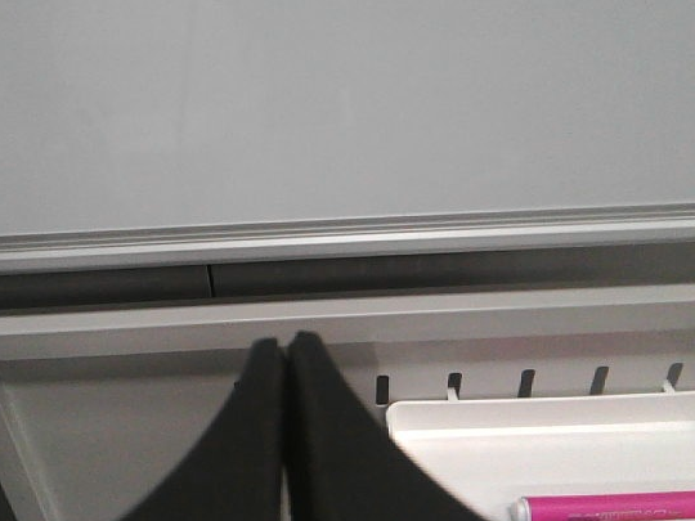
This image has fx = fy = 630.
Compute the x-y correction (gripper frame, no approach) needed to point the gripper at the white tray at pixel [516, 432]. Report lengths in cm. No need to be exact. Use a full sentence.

In the end effector's frame, pointing the fingers straight at the white tray at pixel [516, 432] calls for a shift of 13 centimeters right and 18 centimeters down.

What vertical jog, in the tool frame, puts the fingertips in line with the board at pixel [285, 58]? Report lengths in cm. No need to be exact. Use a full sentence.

The TCP, moving up or down in gripper coordinates to center on the board at pixel [285, 58], needs to go 4 centimeters up.

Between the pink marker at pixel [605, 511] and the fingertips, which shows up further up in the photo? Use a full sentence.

In the photo, the fingertips appear further up.

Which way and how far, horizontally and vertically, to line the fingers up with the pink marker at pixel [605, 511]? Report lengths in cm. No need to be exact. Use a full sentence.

The horizontal and vertical correction to target the pink marker at pixel [605, 511] is 16 centimeters right and 19 centimeters down.

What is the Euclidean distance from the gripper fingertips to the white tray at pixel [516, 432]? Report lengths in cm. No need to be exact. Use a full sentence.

The straight-line distance between the gripper tips and the white tray at pixel [516, 432] is 30 centimeters.

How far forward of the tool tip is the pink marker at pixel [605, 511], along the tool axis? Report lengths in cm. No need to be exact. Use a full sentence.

The forward offset of the pink marker at pixel [605, 511] from the gripper's fingertips along the gripper's axis is 15 centimeters.

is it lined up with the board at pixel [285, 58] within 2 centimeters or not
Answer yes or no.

no

